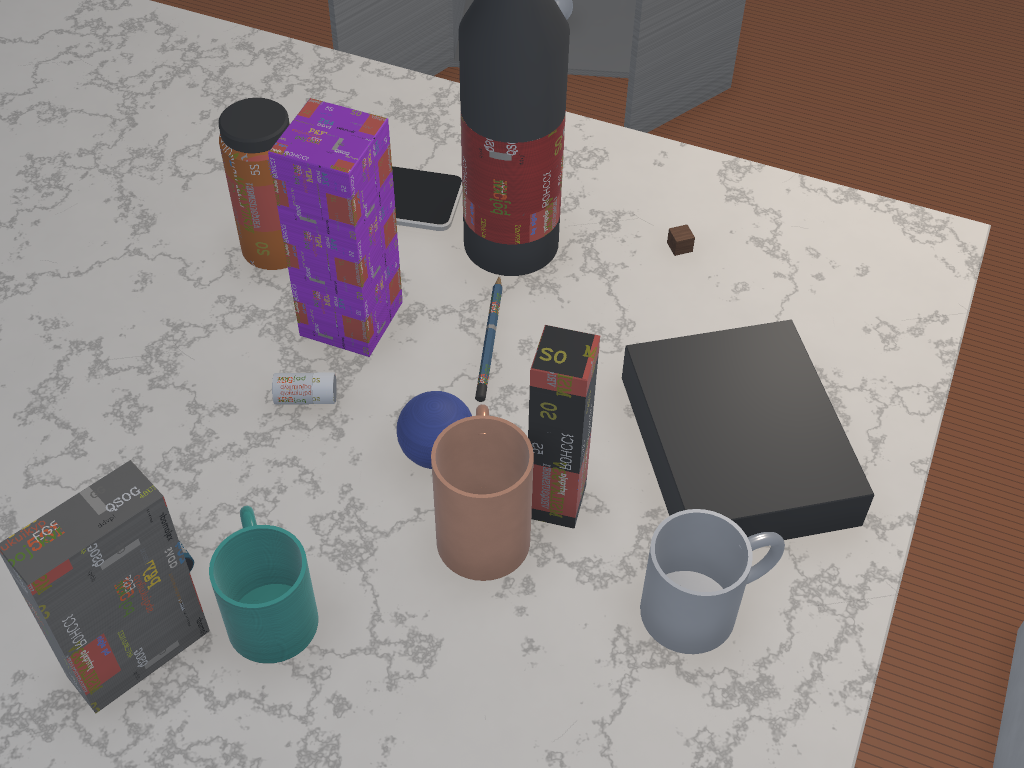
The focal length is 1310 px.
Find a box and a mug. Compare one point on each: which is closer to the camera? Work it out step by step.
Box: pixel (108, 584), depth ~ 83.1 cm
Mug: pixel (485, 520), depth ~ 91.8 cm
Compare the depths: 83.1 < 91.8
Closer to the camera: box
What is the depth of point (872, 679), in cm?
93.3
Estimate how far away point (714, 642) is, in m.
0.937
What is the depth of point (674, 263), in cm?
119.5
